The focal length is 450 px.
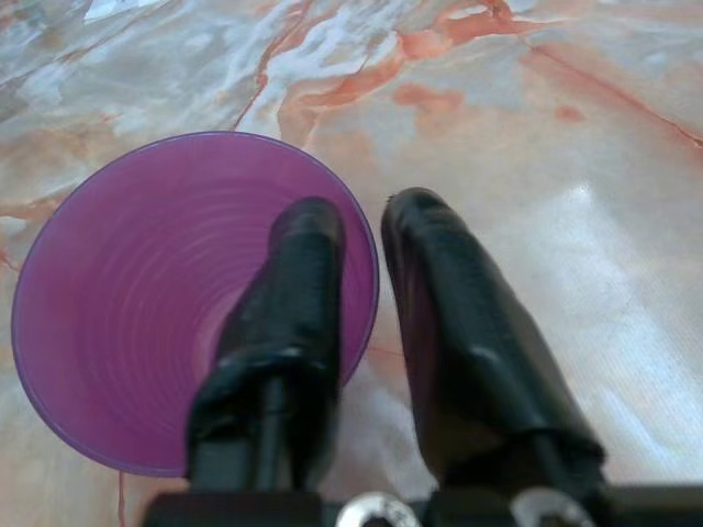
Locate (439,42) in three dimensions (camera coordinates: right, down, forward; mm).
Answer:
(51, -126, 259)

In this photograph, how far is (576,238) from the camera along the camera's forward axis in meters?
0.171

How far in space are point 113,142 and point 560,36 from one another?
26.3 centimetres

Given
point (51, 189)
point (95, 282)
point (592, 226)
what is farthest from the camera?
point (51, 189)

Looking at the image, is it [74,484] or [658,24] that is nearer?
[74,484]

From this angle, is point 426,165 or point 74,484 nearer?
point 74,484

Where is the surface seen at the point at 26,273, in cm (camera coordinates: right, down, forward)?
(-8.1, 0.4, 11.0)

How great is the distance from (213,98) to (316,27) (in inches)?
3.25

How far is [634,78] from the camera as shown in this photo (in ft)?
0.708

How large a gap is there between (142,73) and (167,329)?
241 millimetres

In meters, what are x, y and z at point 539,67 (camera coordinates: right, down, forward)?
(0.099, -0.100, 0.233)

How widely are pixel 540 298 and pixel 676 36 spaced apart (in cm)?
17.4

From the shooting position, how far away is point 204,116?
26.0 centimetres

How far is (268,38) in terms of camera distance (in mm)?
293

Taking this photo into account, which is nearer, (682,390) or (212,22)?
(682,390)

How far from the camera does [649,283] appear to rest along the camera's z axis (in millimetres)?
155

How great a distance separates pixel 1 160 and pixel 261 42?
0.180 meters

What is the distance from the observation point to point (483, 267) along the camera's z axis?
73 millimetres

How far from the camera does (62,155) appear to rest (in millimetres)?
267

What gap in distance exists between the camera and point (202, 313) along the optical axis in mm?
146

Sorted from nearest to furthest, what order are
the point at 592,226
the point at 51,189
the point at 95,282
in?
the point at 95,282 < the point at 592,226 < the point at 51,189

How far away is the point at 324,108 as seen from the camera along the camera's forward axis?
0.801 ft

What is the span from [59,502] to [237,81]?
23.0cm
